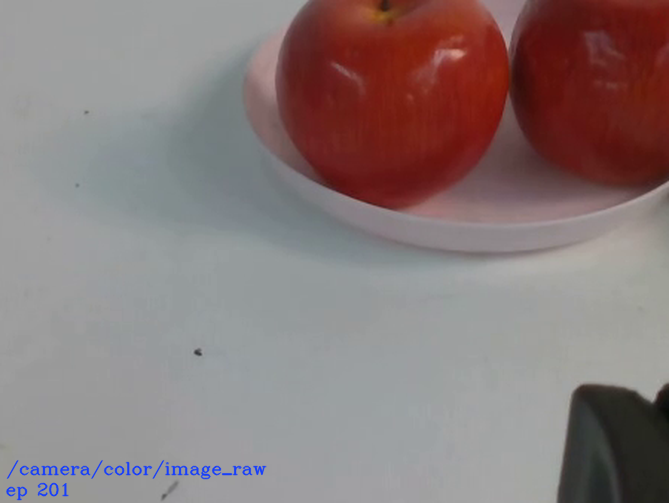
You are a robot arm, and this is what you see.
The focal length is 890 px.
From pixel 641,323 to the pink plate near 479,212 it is 7.1 centimetres.
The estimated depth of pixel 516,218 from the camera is 32.7 centimetres.
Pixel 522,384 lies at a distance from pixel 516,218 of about 7.7 centimetres.
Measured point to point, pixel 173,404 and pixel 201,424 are 1.2 centimetres apart.
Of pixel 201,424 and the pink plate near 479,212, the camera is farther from the pink plate near 479,212.
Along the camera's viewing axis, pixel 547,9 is 30.0 centimetres out.
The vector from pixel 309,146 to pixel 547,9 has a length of 8.9 centimetres.
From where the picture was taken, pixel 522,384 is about 27.1 centimetres away.
